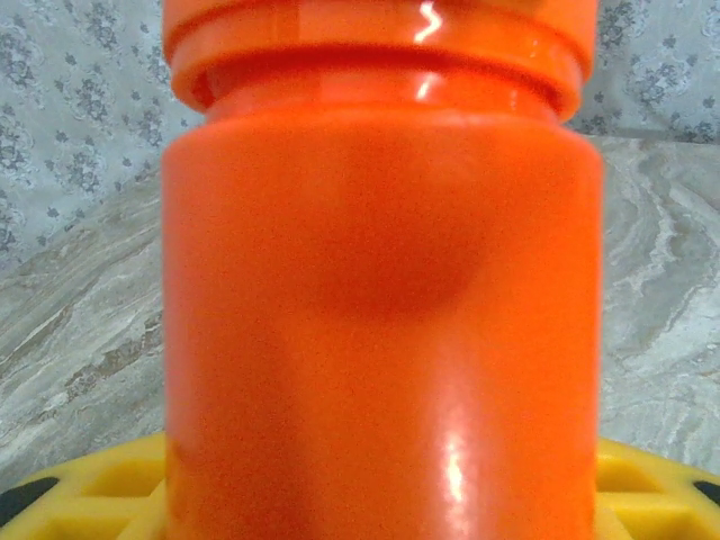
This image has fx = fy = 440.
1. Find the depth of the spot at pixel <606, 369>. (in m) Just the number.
0.288
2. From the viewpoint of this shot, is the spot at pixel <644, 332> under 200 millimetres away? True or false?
false
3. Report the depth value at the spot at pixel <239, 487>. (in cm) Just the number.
4.6
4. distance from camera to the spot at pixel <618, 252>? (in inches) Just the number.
14.4
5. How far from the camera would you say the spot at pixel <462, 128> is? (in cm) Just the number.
4.2
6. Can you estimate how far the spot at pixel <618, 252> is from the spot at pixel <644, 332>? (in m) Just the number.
0.086
